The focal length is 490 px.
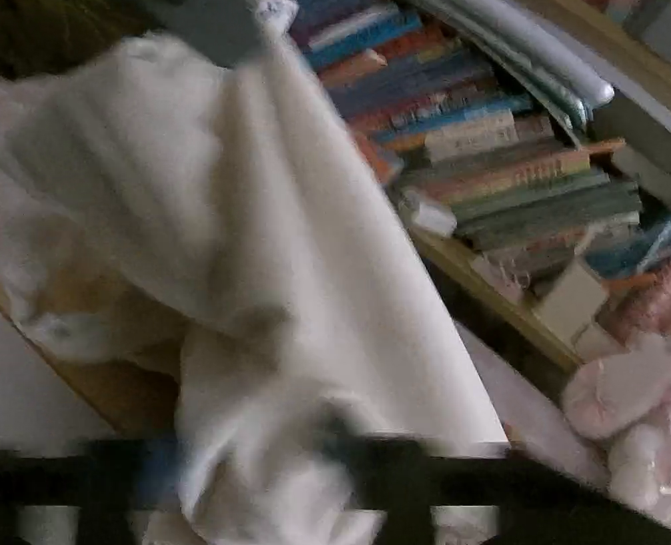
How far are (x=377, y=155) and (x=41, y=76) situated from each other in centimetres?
40.3

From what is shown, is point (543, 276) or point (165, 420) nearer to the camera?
point (165, 420)

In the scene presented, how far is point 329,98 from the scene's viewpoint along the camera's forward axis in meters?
0.561

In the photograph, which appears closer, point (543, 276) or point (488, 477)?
point (488, 477)

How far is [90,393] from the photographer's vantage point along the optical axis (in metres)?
0.212

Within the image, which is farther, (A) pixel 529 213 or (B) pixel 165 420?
(A) pixel 529 213

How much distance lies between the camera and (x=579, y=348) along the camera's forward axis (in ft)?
1.535

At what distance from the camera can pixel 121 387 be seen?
0.225 m

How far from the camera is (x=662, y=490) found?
1.086 feet

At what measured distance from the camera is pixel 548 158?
488 millimetres

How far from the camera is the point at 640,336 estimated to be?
435mm

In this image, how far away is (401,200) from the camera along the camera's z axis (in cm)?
52.1

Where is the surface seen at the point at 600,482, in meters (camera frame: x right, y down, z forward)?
(0.250, 0.183, 0.379)

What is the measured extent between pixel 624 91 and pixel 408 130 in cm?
25.6

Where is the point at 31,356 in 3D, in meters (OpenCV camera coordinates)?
(-0.146, 0.040, 0.207)

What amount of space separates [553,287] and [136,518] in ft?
1.594

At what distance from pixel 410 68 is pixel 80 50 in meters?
0.383
